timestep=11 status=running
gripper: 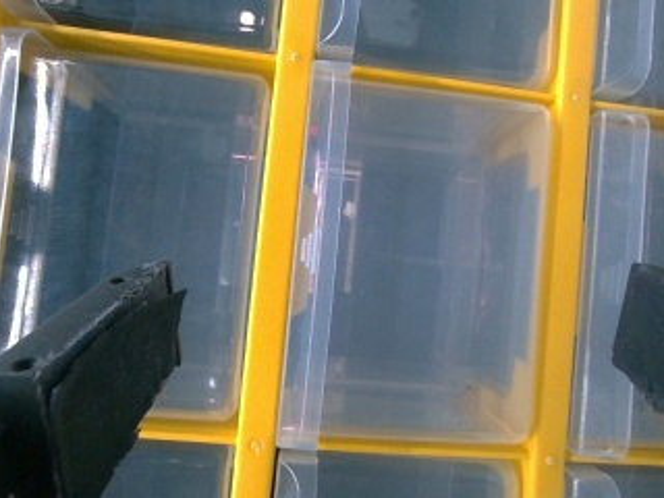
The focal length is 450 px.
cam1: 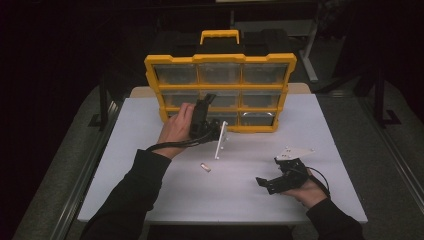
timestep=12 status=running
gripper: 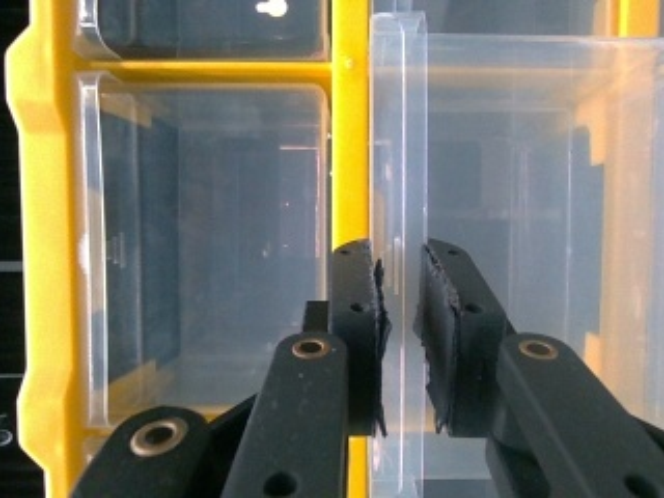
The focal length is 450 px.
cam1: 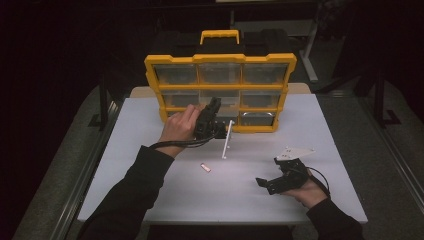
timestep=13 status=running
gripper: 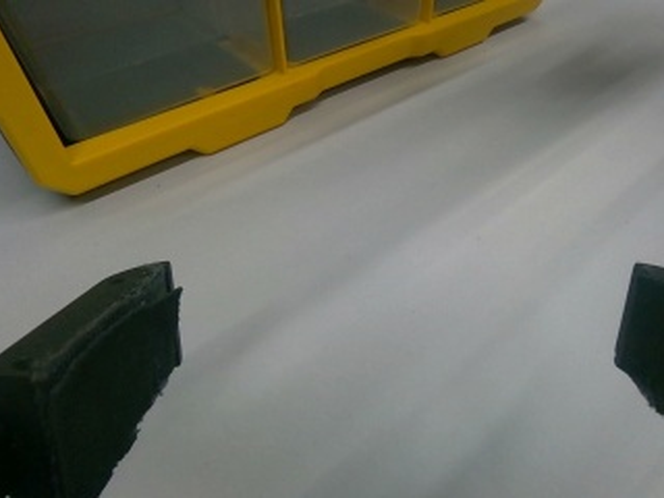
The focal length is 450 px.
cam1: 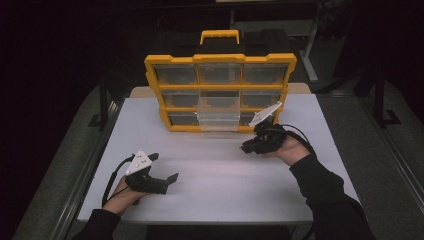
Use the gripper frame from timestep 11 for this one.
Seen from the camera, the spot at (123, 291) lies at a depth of 7.8 cm.
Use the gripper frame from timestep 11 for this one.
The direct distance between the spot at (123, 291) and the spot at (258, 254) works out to 6.5 cm.
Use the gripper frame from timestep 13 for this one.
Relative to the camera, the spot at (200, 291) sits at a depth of 18.7 cm.
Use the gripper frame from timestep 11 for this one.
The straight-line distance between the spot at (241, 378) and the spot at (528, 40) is 15.1 cm.
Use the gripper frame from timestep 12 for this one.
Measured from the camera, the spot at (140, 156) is 17.1 cm away.
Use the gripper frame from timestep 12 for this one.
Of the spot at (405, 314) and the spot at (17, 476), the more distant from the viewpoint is the spot at (17, 476).
